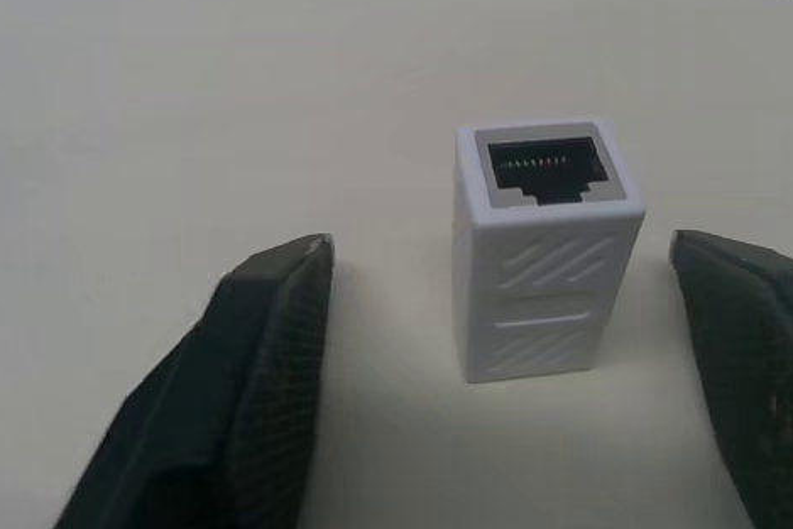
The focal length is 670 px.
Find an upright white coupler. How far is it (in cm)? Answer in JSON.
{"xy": [548, 245], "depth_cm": 8.1}
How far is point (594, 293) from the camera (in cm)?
8.6
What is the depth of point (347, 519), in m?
0.081
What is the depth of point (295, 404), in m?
0.075
